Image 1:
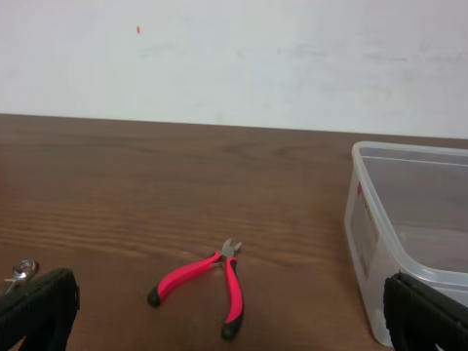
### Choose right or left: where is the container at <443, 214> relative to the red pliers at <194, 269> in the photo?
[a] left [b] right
[b]

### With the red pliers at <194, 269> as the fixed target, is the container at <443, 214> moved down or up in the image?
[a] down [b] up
[a]

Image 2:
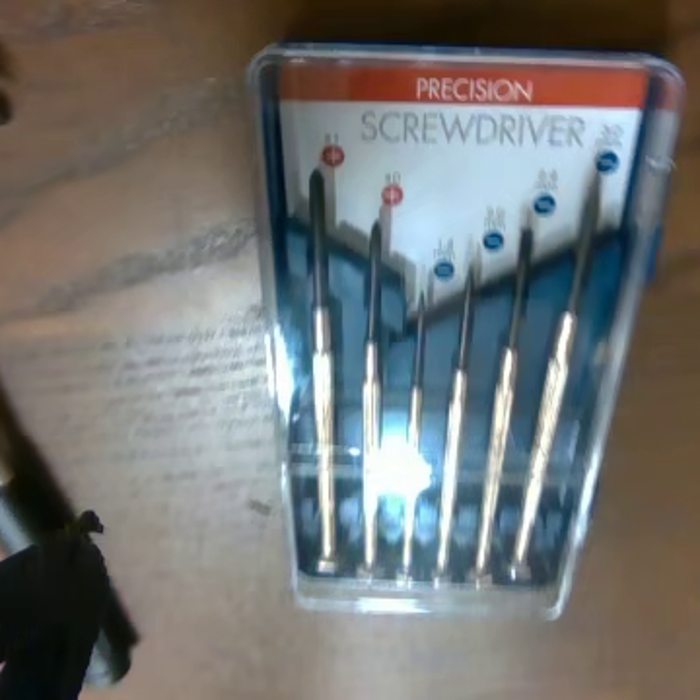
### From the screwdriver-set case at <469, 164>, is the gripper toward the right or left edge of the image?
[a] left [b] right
[a]

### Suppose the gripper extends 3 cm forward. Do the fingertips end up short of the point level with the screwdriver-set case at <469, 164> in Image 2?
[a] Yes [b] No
[a]

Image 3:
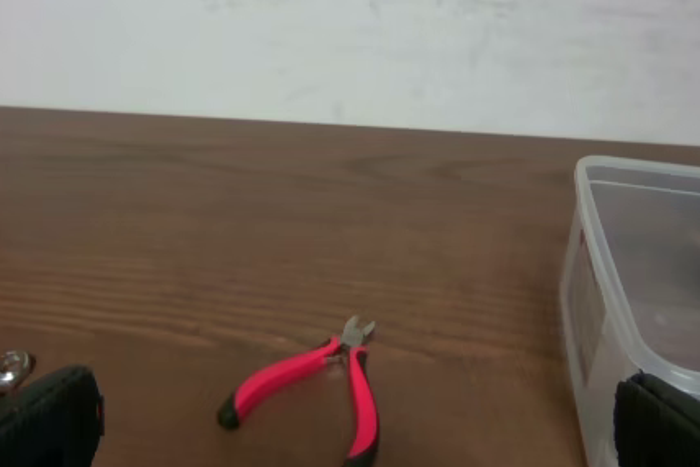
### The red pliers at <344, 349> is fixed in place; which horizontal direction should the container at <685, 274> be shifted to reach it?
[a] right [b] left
[b]

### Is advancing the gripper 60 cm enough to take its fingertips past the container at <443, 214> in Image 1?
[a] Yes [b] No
[a]

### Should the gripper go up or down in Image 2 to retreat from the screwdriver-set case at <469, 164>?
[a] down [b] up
[a]

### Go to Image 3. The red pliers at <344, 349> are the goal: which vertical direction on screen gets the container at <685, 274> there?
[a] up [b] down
[b]

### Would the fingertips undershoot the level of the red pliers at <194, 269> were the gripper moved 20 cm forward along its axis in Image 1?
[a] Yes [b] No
[b]

